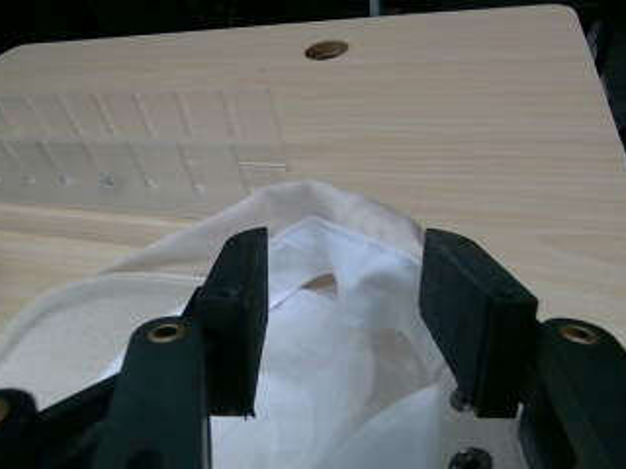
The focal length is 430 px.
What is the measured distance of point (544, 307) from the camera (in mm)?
218

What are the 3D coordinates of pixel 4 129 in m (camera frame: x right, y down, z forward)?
(-0.289, -0.098, 0.393)

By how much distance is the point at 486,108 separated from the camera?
343mm

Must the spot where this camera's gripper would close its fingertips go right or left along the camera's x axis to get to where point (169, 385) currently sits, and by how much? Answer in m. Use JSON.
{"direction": "left", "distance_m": 0.027}

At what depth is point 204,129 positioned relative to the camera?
12.76 inches

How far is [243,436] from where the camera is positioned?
0.20 m

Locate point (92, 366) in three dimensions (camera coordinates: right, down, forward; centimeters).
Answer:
(-12.5, 7.5, 23.8)

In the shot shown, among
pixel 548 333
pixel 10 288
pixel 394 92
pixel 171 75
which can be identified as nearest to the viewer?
pixel 548 333

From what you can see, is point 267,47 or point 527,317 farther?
point 267,47

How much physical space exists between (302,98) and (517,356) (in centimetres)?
36.7

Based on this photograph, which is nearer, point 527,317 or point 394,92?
point 527,317

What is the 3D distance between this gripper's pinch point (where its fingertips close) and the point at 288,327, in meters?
0.12

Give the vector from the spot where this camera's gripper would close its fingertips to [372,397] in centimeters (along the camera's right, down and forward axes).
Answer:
(2.0, 6.9, 8.3)

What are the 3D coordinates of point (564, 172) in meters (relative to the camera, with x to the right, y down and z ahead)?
(0.165, -0.041, 0.280)

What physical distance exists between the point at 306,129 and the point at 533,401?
32.0cm

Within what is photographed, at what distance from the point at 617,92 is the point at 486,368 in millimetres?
1623

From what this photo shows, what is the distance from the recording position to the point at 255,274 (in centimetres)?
8.4

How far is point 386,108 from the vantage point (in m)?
0.37

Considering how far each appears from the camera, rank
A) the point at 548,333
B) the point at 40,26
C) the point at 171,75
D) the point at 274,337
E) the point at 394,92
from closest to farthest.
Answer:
the point at 548,333 < the point at 274,337 < the point at 394,92 < the point at 171,75 < the point at 40,26

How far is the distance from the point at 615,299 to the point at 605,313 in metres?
0.01

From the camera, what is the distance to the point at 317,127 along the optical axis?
365mm

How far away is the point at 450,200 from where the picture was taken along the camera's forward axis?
0.919 feet

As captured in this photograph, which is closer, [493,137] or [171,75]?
[493,137]

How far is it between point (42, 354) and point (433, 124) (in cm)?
31.7

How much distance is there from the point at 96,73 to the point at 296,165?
14.29 inches

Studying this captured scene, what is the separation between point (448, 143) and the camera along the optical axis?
320mm

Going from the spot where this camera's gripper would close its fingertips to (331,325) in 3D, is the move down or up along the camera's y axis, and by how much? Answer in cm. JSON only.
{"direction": "down", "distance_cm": 4.0}
